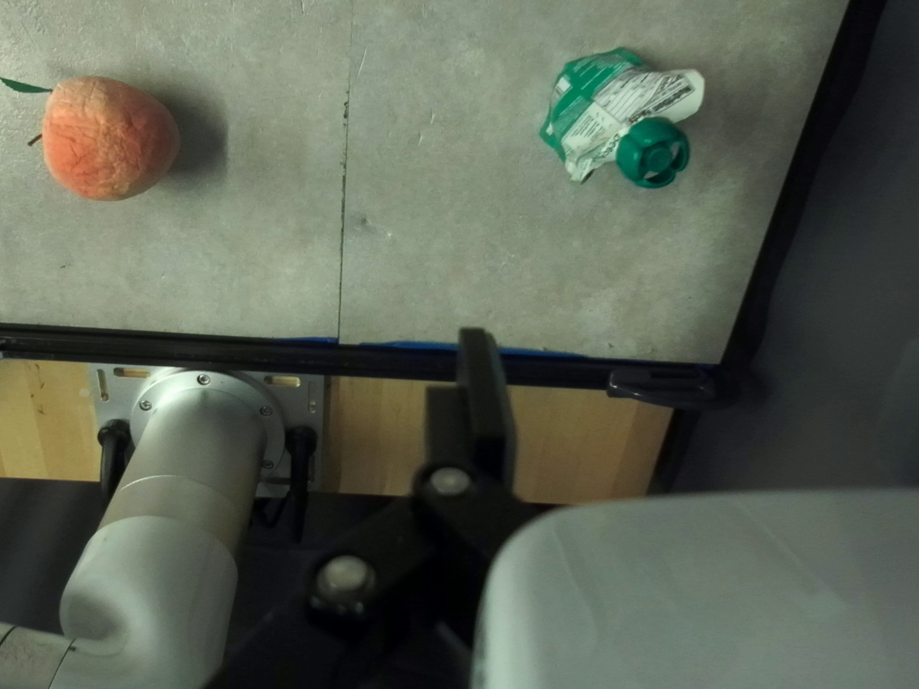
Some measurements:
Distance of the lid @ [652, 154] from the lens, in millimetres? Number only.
324
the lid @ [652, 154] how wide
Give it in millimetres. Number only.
30
